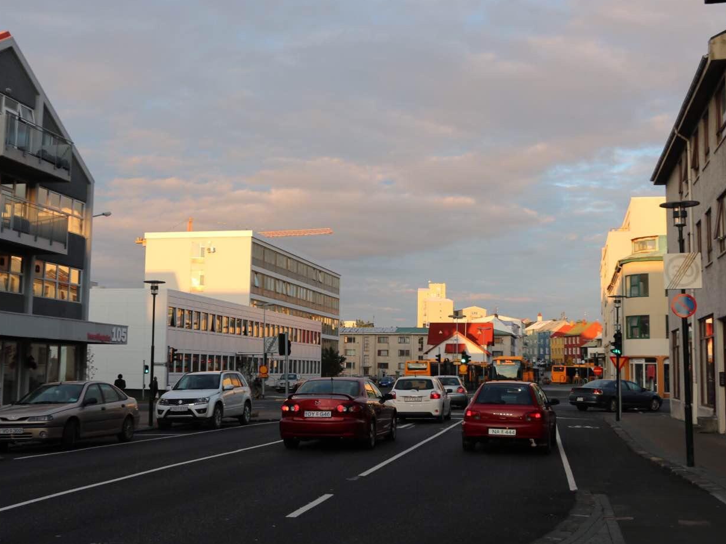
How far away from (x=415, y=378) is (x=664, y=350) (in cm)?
4199

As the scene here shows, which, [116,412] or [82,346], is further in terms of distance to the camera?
[82,346]

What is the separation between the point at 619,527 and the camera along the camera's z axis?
9474mm

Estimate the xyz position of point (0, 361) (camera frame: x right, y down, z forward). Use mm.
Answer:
(-14543, 3574, 34518)

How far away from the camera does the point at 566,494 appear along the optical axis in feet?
40.3

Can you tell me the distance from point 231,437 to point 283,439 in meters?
3.55

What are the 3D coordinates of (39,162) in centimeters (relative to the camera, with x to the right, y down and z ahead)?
(-1301, -440, 3455)

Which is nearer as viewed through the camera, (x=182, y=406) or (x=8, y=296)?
(x=182, y=406)

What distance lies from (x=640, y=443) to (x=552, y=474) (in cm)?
779

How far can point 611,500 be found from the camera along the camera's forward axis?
38.3 feet

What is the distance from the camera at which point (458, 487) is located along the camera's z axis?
1267 cm

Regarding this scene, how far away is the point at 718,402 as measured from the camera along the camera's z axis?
25774mm

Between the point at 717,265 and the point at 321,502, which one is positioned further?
the point at 717,265

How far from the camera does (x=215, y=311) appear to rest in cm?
7375

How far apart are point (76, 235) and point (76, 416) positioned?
22.8 meters

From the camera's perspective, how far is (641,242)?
236 feet

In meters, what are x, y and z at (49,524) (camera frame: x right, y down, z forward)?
(-3.35, 2.70, 9.25)

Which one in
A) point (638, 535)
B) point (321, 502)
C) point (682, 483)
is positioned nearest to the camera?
point (638, 535)

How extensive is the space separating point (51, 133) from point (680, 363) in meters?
26.7

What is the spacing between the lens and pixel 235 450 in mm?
18608

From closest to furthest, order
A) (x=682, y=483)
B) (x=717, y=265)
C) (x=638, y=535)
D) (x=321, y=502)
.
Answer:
(x=638, y=535) → (x=321, y=502) → (x=682, y=483) → (x=717, y=265)

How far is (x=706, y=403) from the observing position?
2853 cm

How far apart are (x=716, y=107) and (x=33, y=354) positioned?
2816 centimetres
